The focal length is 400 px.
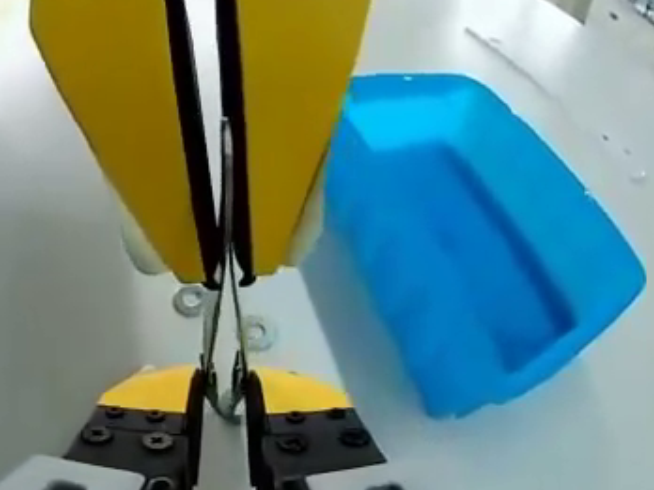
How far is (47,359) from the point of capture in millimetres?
128

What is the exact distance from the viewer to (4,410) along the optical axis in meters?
0.11

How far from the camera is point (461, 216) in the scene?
0.22 metres

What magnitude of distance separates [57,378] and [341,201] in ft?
0.49

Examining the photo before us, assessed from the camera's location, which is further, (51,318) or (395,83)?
(395,83)

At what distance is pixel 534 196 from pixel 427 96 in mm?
87

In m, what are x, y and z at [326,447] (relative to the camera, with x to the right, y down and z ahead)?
(0.002, 0.042, 0.076)

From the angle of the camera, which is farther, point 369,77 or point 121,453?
point 369,77

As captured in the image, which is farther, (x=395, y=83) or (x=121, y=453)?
(x=395, y=83)

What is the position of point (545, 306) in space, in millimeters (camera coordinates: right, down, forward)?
(121, 36, 192)

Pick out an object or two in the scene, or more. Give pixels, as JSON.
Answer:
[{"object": "tweezers", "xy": [220, 295]}]

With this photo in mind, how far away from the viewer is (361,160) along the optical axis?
16.6 cm

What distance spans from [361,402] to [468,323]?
0.184 ft

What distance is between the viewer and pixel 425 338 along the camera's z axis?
0.481 feet

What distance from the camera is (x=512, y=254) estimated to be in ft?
0.69

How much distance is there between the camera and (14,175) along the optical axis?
180 mm

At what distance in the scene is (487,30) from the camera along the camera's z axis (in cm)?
46.8

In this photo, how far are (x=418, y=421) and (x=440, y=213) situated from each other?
0.12 metres
